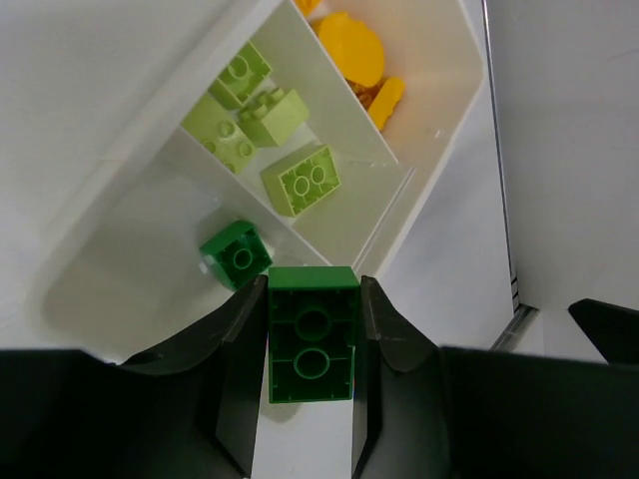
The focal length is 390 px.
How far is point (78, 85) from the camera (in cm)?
19.4
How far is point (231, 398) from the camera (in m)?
0.094
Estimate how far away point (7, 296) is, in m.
0.190
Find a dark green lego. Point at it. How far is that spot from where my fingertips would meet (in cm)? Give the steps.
Where the fingertips would meet: pixel (303, 287), depth ~ 14.9 cm
Dark green lego: pixel (236, 254), depth ~ 24.0 cm
Forward = object depth - fingertip depth = 24.0 - 14.9 = 9.1 cm
Right of the fingertips ~ -4.5 cm
Down from the fingertips ~ -0.9 cm
Total distance = sqrt(forward**2 + right**2 + down**2) = sqrt(9.1**2 + (-4.5)**2 + (-0.9)**2) = 10.2 cm
